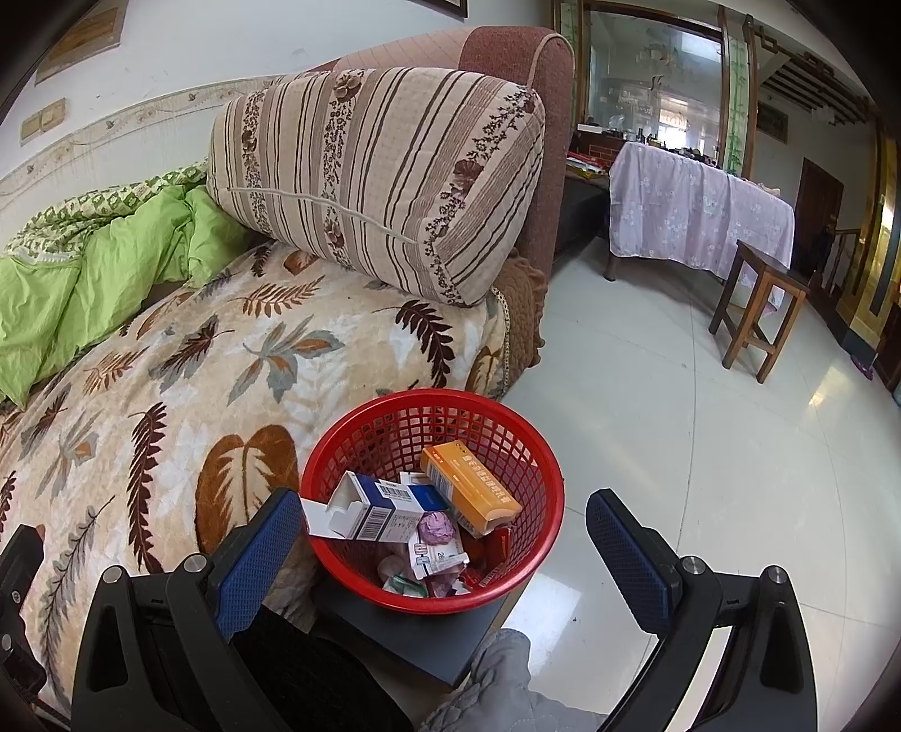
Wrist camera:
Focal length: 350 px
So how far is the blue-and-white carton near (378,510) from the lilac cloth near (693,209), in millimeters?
1772 millimeters
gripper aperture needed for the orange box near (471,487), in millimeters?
50 millimeters
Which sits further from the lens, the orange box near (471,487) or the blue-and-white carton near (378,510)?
the orange box
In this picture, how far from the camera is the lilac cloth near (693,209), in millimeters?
1141 millimeters
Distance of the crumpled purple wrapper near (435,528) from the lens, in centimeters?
29.0 centimeters
